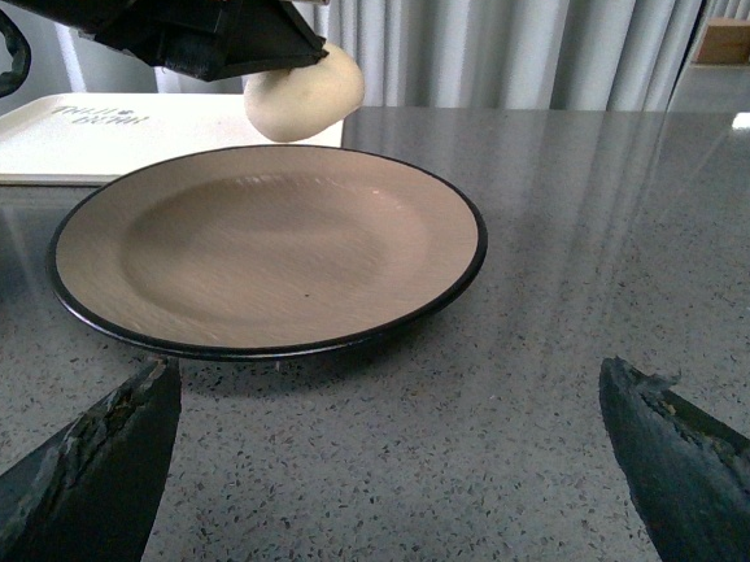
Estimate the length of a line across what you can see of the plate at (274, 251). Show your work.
True size ≈ 20.9 cm
Edges: (49, 252), (484, 252)
Size in the image = 484 − 49 = 435 px
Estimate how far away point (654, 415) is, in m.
0.08
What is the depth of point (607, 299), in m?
0.30
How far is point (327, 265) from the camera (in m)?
0.30
